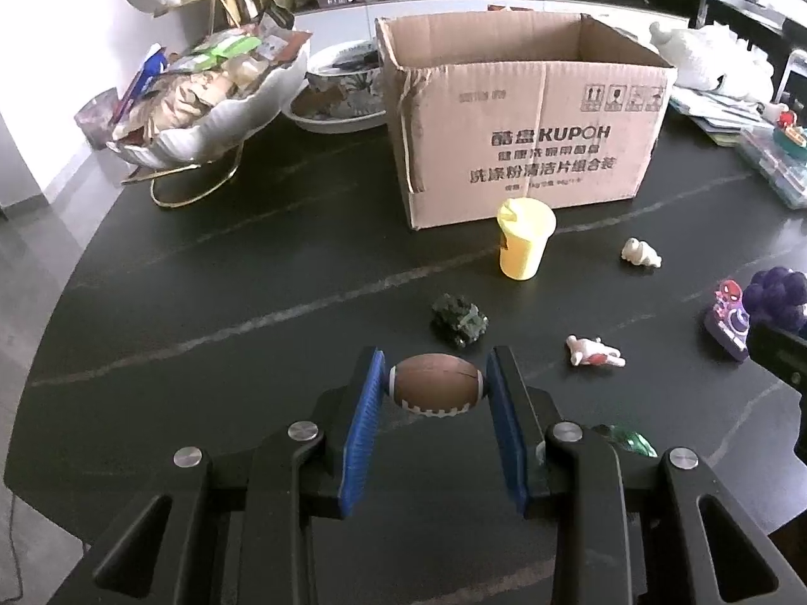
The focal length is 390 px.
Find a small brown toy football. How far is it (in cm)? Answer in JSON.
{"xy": [424, 384], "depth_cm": 10.9}
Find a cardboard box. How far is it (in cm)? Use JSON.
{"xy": [547, 107], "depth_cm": 26.4}
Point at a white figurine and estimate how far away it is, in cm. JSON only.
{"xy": [592, 353], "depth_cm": 24.2}
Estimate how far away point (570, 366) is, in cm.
25.3
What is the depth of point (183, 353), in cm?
26.7
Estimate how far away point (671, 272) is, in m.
0.300
